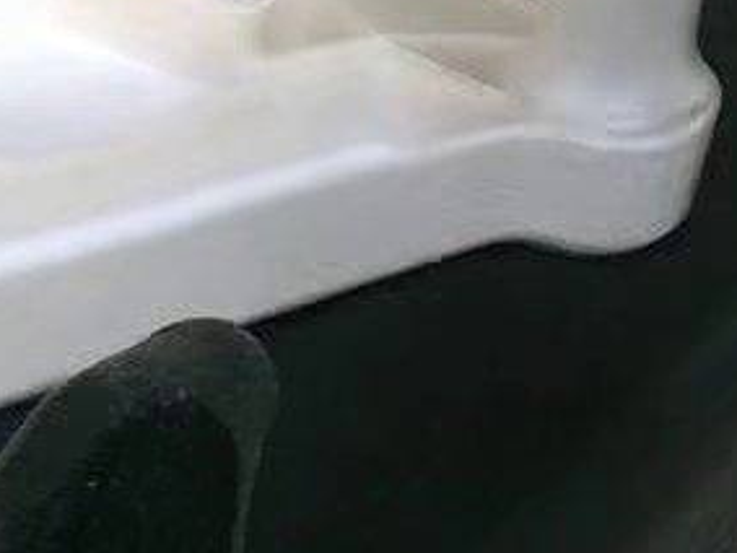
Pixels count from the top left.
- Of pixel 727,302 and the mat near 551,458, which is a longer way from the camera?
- It's pixel 727,302.
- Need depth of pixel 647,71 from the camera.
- That's 272 millimetres.
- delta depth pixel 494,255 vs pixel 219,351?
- Estimated 202 millimetres.
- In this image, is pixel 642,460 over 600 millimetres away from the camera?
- No
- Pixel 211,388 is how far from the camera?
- Approximately 89 millimetres.
